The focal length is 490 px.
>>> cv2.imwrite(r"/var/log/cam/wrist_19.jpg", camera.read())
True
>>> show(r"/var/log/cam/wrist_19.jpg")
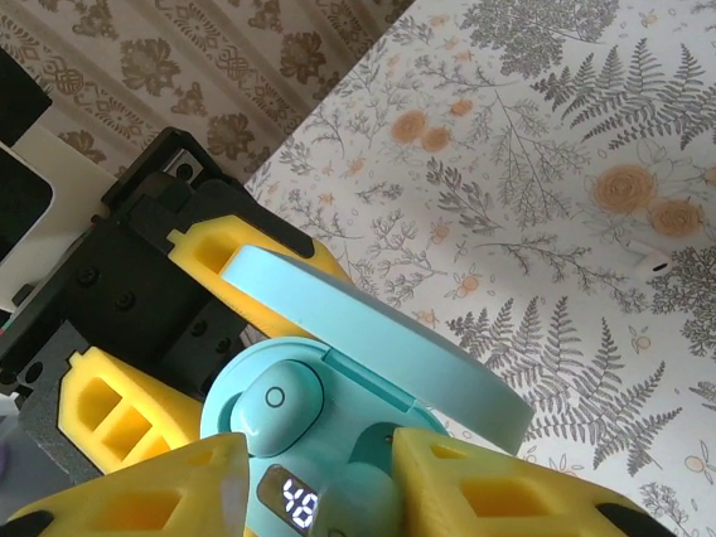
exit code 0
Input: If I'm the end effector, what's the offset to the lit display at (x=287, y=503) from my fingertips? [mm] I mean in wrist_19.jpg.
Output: left by 7 mm; down by 12 mm; back by 1 mm
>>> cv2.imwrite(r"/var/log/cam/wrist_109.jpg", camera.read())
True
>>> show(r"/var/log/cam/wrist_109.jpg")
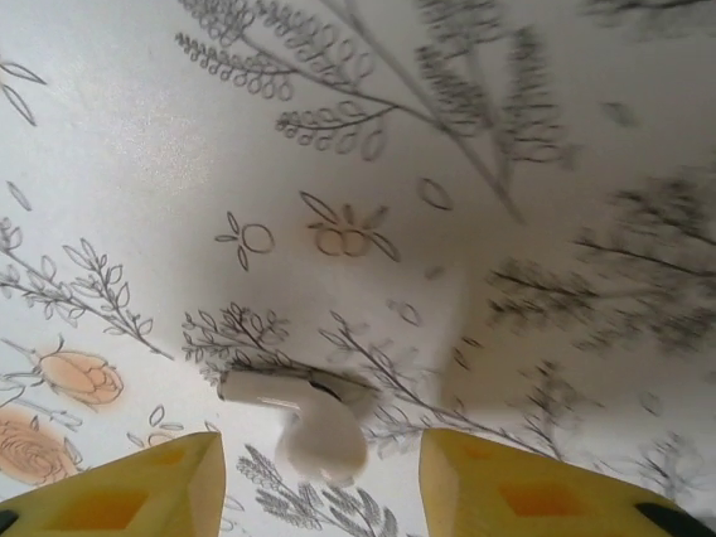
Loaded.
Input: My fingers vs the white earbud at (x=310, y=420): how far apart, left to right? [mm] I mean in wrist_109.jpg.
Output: left by 2 mm
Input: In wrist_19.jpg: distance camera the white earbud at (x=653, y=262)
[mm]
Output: 329 mm
